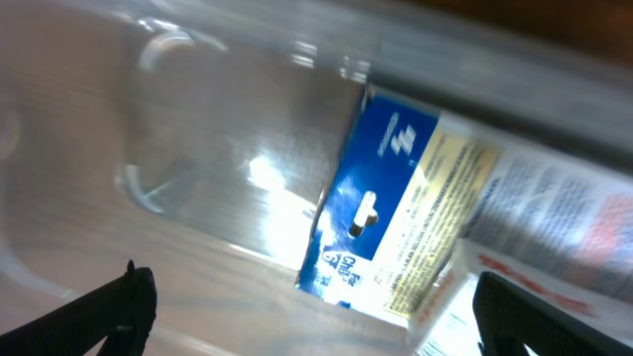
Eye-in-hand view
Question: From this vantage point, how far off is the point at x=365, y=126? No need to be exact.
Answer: about 6 in

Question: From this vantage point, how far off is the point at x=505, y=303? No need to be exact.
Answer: about 3 in

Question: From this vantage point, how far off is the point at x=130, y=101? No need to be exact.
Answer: about 8 in

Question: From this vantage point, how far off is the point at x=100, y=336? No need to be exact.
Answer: about 3 in

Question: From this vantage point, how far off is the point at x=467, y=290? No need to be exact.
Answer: about 5 in

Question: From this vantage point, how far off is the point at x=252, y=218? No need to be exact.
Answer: about 8 in

